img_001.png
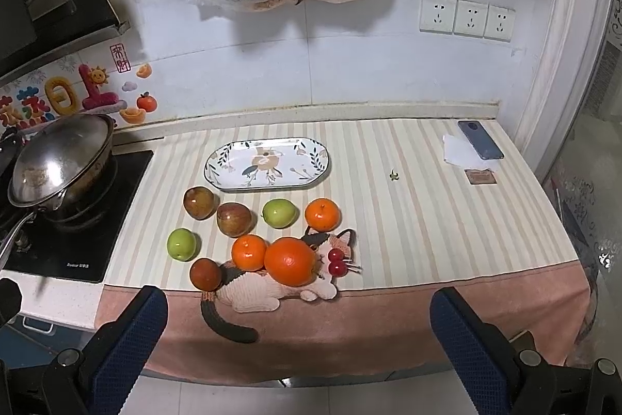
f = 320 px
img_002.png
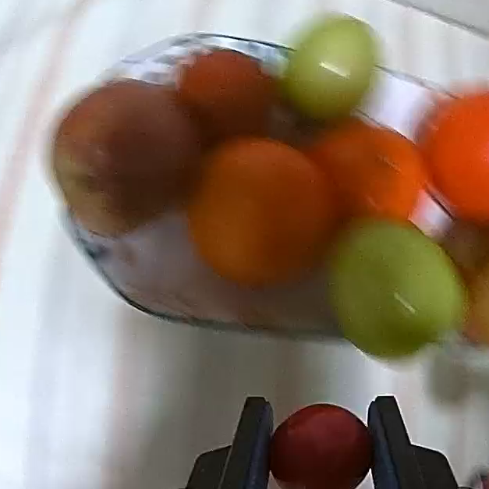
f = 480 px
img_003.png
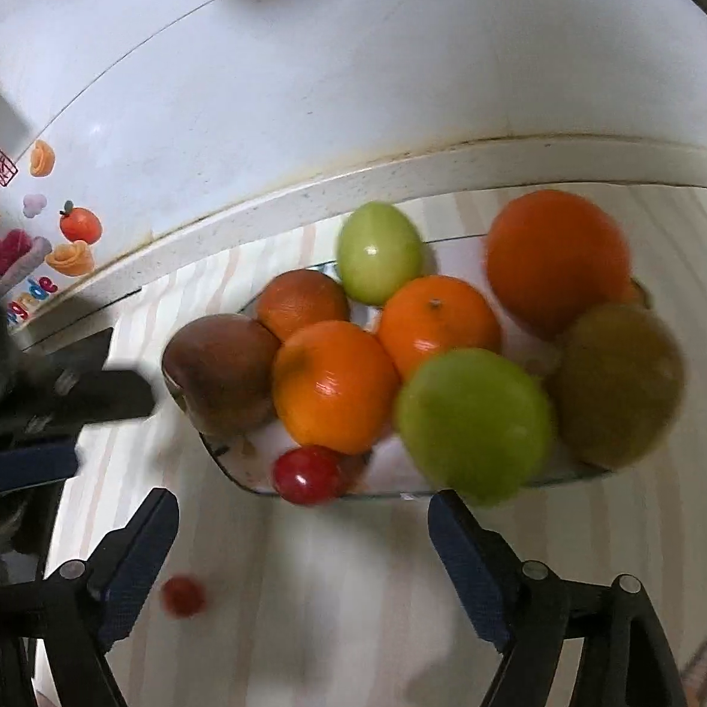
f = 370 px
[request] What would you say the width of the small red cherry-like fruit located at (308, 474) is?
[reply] 3cm
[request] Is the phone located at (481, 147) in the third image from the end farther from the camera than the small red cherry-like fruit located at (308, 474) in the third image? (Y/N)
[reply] Y
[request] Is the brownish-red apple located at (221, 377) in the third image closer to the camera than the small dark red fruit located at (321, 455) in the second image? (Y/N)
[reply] N
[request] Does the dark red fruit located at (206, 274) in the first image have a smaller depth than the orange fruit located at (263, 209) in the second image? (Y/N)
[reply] N
